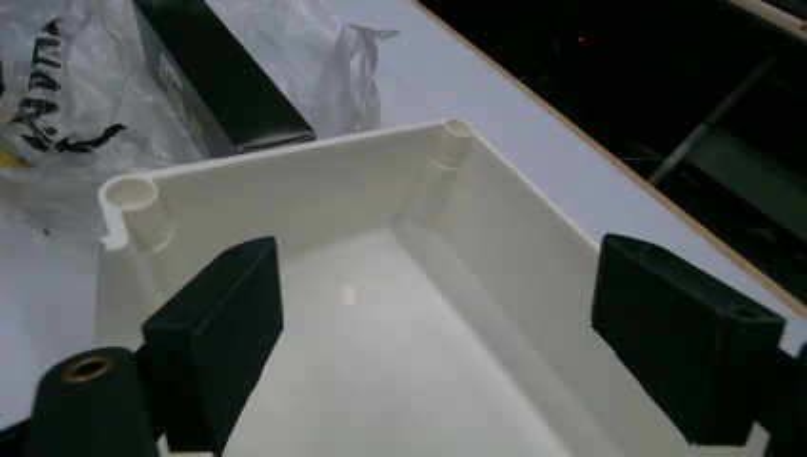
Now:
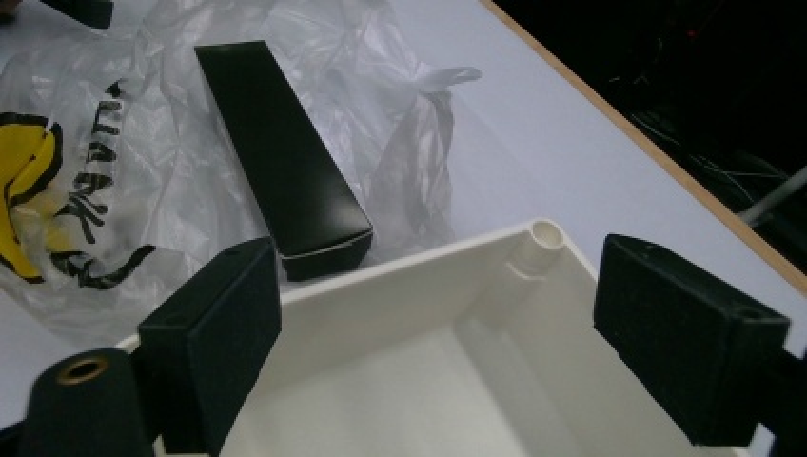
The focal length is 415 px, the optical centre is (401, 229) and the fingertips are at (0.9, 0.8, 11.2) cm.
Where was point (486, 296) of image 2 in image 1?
[415, 195]
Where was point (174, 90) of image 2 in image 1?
[113, 33]
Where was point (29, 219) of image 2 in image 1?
out of view
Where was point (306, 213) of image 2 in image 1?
[255, 121]
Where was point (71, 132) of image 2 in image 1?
[8, 66]
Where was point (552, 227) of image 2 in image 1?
[463, 123]
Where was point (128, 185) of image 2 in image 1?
[77, 109]
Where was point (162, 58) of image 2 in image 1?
[100, 1]
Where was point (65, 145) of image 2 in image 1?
[6, 76]
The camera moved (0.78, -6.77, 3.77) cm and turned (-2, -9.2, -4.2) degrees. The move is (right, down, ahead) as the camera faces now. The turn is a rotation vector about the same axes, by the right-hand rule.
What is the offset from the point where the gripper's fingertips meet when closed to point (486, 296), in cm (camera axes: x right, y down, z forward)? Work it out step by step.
Match in image 1: (415, 195)
Lens distortion: small
Corrected for the turn = (415, 195) rotated by (2, 9.2, 4.2) degrees = (486, 183)
Disparity in y = 183 - 296 = -113 px
Pixels from centre = 183 - 229 = -46 px
Depth = (focal length * move down - pixels from centre * move ahead) / disparity = (415 * (-6.77) - (-46) * 3.77) / (-113) = (-2809.55 - (-173.42)) / (-113) = -2636.13 / (-113) = 23.3 cm
Right of the camera = (x - centre x) * depth / focal length = (486 - 401) * 23.3 / 415 = 4.8 cm
Down from the camera = (y - centre y) * depth / focal length = (296 - 229) * 23.3 / 415 = 3.8 cm
Offset = (right, down, depth) - fingertips = (4.8, 3.8, 23.3) - (0.9, 0.8, 11.2) = (3.9, 3.0, 12.1) cm
Would closing now pinch that exact spot? no
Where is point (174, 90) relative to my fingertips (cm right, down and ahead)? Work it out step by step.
Match in image 1: (113, 33)
Lens distortion: small
Corrected for the turn = (113, 33) rotated by (2, 9.2, 4.2) degrees = (213, 16)
Disparity in y = 16 - 90 = -74 px
Pixels from centre = 16 - 229 = -213 px
Depth = (focal length * move down - pixels from centre * move ahead) / disparity = (415 * (-6.77) - (-213) * 3.77) / (-74) = (-2809.55 - (-803.01)) / (-74) = -2006.54 / (-74) = 27.1 cm
Right of the camera: about -15.0 cm
Down from the camera: about -9.2 cm
Offset = (right, down, depth) - fingertips = (-15.0, -9.2, 27.1) - (0.9, 0.8, 11.2) = (-15.9, -10.0, 15.9) cm
Would closing now pinch that exact spot? no
